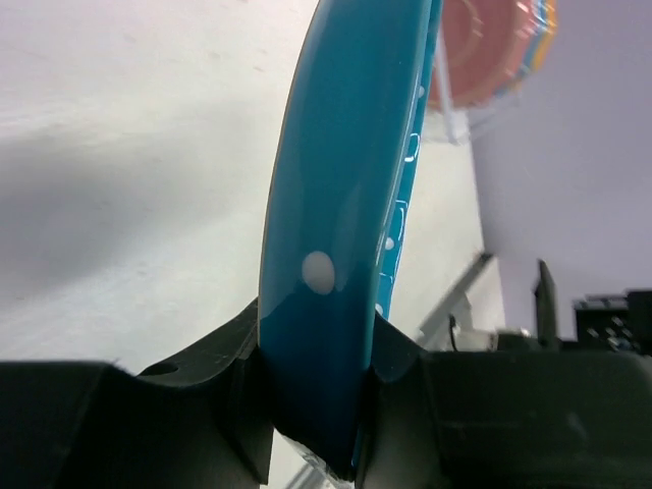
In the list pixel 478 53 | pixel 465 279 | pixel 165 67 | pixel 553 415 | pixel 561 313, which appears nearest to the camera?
pixel 553 415

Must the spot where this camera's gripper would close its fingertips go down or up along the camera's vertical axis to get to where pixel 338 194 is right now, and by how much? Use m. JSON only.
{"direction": "up", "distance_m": 0.027}

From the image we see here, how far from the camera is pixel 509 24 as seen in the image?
435 mm

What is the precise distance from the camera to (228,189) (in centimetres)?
36.3

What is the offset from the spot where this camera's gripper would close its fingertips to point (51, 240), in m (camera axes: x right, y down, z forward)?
(-0.175, -0.022, 0.107)

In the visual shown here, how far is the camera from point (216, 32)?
0.35 m

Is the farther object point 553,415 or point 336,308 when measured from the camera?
point 336,308

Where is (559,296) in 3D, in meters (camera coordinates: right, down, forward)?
(0.518, 0.105, 0.884)

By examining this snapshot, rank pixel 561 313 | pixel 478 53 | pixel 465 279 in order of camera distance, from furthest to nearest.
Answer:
pixel 561 313 > pixel 465 279 > pixel 478 53

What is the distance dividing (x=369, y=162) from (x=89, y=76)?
28.2 centimetres

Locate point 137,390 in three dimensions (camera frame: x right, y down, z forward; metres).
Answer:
(-0.021, 0.015, 0.043)

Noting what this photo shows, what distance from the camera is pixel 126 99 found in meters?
0.29

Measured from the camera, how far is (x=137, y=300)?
30.2cm

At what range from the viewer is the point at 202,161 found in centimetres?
34.2

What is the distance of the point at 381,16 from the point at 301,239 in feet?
0.14

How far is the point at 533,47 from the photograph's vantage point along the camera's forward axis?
46.2 centimetres

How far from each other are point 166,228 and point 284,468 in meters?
0.29

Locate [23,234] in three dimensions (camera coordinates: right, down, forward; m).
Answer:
(-0.191, -0.009, 0.246)

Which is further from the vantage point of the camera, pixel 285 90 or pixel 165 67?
pixel 285 90

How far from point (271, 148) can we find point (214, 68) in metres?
0.09

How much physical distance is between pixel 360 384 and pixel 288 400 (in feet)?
0.08

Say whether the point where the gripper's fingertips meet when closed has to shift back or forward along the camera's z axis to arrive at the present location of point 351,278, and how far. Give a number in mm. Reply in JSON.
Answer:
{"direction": "back", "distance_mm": 73}

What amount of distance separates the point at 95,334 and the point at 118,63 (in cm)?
19.5

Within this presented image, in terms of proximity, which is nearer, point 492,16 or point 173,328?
point 173,328

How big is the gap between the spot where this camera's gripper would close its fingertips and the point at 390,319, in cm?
46.2

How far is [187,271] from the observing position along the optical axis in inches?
13.17

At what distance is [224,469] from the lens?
0.07 m
